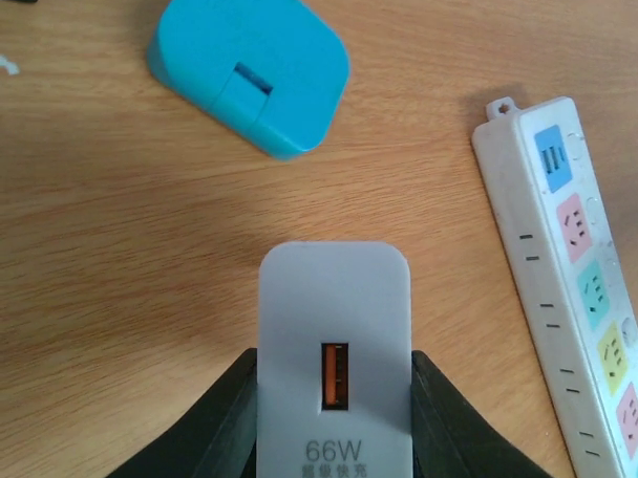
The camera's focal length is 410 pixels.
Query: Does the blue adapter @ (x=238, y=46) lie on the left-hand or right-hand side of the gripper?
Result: Left
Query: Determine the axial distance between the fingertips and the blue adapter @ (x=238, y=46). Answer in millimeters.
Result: Around 76 mm
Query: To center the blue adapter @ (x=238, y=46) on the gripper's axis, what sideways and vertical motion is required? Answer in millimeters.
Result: Left by 33 mm / up by 67 mm
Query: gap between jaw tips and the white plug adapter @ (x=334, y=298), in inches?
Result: Around 1.1 in
